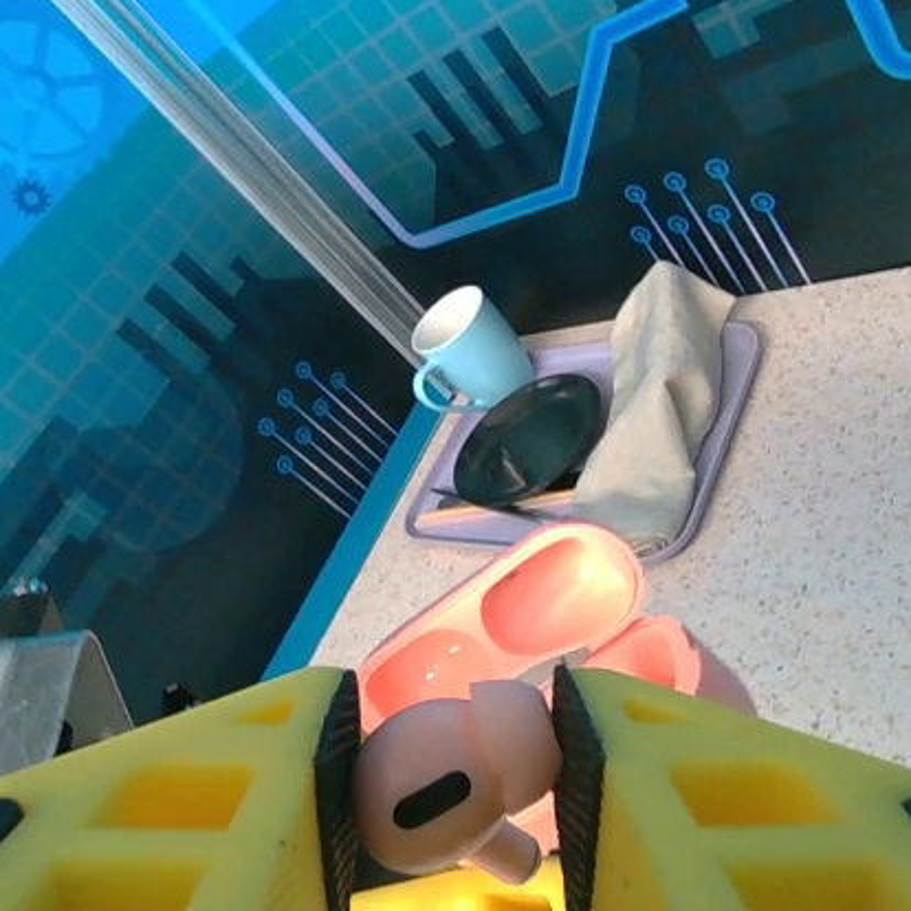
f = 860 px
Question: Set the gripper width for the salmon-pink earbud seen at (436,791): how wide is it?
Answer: 2.0 centimeters

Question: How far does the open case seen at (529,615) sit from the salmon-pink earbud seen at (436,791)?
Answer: 7.1 centimeters

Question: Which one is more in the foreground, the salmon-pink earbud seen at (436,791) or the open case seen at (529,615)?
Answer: the salmon-pink earbud

